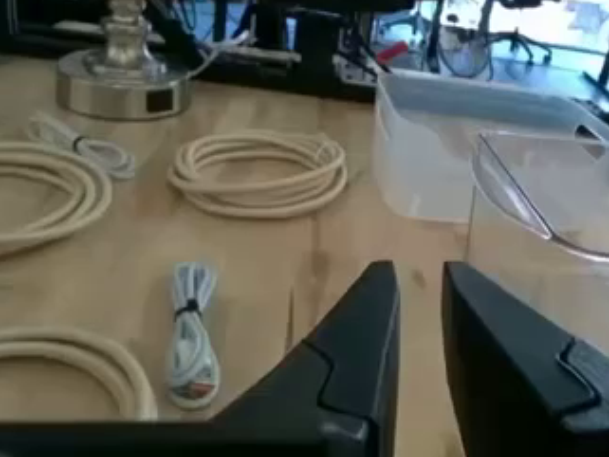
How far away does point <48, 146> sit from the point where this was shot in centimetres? 49.6 centimetres.
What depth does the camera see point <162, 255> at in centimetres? 40.6 centimetres.
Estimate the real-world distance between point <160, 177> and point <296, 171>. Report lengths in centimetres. 11.4 centimetres.
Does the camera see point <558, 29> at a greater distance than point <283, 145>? Yep.
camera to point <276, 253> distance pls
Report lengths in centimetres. 42.2 centimetres.
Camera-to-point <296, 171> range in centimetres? 54.1 centimetres.
